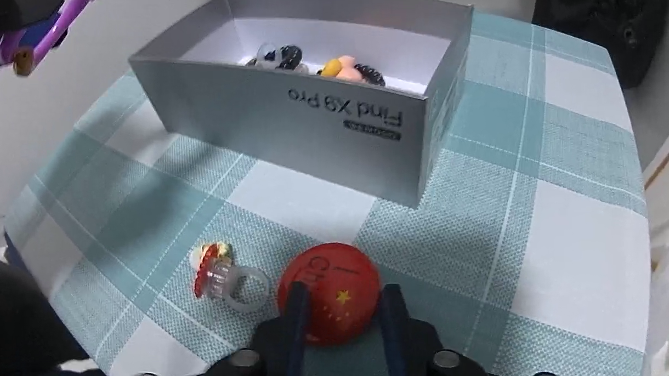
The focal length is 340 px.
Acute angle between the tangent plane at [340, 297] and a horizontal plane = 4 degrees
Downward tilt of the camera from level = 52 degrees
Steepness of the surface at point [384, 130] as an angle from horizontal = 89 degrees
